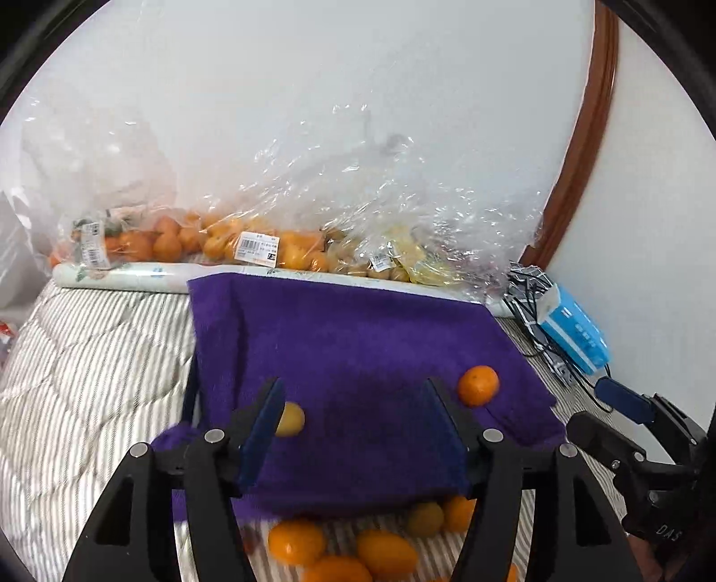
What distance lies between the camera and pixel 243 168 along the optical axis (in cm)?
31.4

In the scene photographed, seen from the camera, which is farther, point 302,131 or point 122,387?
point 302,131

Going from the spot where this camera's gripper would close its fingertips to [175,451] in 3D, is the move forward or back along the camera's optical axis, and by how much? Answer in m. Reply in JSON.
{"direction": "back", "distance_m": 0.063}

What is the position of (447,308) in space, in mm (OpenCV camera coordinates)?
(118, -3, 326)

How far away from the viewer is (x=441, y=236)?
1.219 feet

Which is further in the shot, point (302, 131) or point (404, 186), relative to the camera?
point (404, 186)

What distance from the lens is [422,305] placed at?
12.48 inches

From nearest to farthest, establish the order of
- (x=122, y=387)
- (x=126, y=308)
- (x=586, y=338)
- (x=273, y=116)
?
(x=122, y=387) → (x=126, y=308) → (x=273, y=116) → (x=586, y=338)

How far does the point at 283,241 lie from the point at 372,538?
31.5cm

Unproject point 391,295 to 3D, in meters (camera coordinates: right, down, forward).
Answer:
(0.044, -0.017, 0.304)

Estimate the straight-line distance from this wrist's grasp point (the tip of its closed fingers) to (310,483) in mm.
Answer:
91

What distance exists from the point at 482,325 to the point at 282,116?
1.267 ft

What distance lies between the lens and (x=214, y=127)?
0.277 m

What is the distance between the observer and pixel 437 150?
38.8 cm

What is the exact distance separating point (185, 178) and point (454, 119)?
16.87 inches

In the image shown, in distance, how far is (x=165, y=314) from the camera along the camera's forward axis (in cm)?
23.6

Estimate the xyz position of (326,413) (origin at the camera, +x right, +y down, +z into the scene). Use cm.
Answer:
(-2.0, 8.1, 20.5)

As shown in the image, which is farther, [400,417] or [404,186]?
[404,186]

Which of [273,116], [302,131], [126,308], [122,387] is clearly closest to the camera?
[122,387]

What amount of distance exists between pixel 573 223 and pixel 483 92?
39.9 cm

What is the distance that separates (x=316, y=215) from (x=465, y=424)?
1.066 feet

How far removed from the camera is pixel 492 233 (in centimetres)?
35.5

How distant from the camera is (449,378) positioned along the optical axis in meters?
0.268

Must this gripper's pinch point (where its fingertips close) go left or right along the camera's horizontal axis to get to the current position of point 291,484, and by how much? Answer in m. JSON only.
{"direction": "left", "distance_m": 0.040}

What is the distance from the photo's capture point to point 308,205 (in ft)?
1.111

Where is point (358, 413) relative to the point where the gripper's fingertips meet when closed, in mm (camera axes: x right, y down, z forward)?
(5, 49, 82)

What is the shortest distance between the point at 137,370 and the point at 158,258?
0.154m
